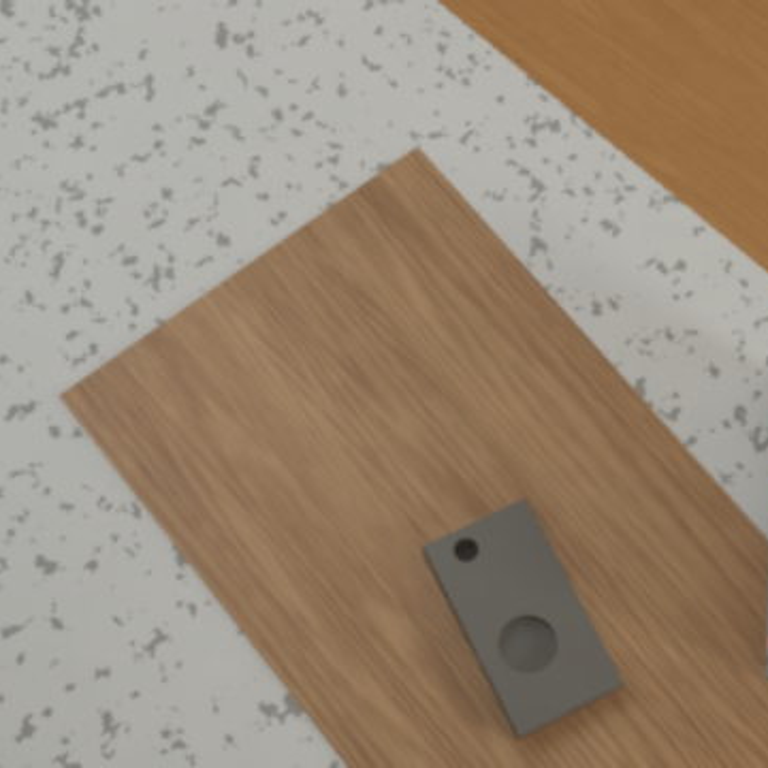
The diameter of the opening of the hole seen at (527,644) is 0.03 meters.
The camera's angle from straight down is 21 deg.
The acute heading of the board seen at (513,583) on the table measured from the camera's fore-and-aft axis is 22 deg.
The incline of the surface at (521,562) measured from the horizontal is 0 deg.
